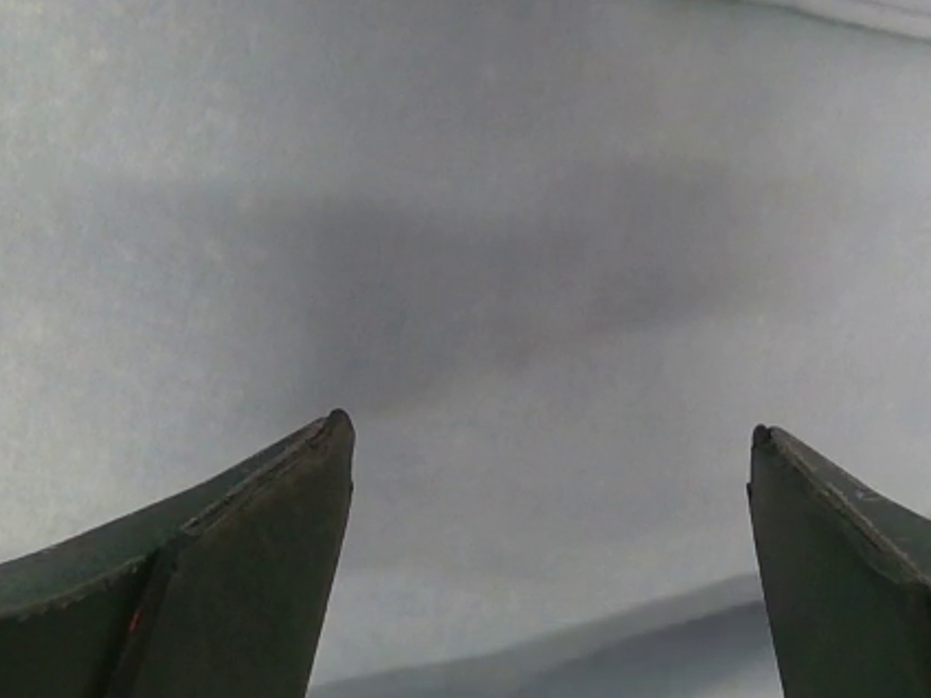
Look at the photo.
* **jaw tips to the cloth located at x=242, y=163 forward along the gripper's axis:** 4.7 centimeters
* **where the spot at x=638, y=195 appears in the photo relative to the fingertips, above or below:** Above
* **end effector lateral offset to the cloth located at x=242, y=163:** Left 5.9 centimeters
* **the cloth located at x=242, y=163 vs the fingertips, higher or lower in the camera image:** Higher
